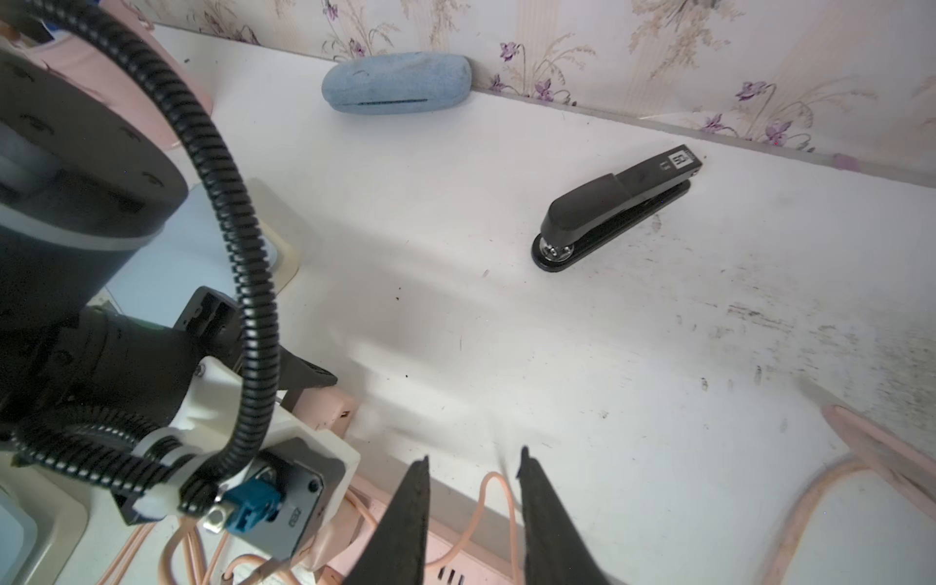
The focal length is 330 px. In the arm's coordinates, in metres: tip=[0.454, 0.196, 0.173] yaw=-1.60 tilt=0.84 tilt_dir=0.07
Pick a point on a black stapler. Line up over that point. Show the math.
Black stapler: pixel (613, 208)
Spot straight below the gripper: (495, 448)
Error right in the picture ≈ 0.091 m
Error up in the picture ≈ 0.153 m
Picture right, in the arm's axes = (cos(yaw), sin(yaw)) = (cos(-1.60), sin(-1.60)) = (-0.029, -1.000)
Picture up, in the arm's axes = (-sin(yaw), cos(yaw)) = (1.000, -0.029)
Move = error right × picture right + error up × picture up = 0.091 × (-0.029, -1.000) + 0.153 × (1.000, -0.029) = (0.150, -0.095) m
New position = tip + move = (0.454, 0.196) + (0.150, -0.095) = (0.604, 0.101) m
Distance to move = √(0.150² + (-0.095)²) = 0.178 m
Lined up before moving (within 0.02 m)? 0.178 ≥ 0.02, so no
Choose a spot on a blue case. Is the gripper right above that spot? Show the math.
Blue case: pixel (400, 81)
Spot straight below the gripper: (495, 448)
Error right in the picture ≈ -0.089 m
Error up in the picture ≈ 0.317 m
Picture right, in the arm's axes = (cos(yaw), sin(yaw)) = (cos(-1.60), sin(-1.60)) = (-0.029, -1.000)
Picture up, in the arm's axes = (-sin(yaw), cos(yaw)) = (1.000, -0.029)
Move = error right × picture right + error up × picture up = -0.089 × (-0.029, -1.000) + 0.317 × (1.000, -0.029) = (0.320, 0.080) m
New position = tip + move = (0.454, 0.196) + (0.320, 0.080) = (0.774, 0.276) m
Distance to move = √(0.320² + 0.080²) = 0.330 m
Lined up (within 0.02 m)? 0.330 ≥ 0.02, so no
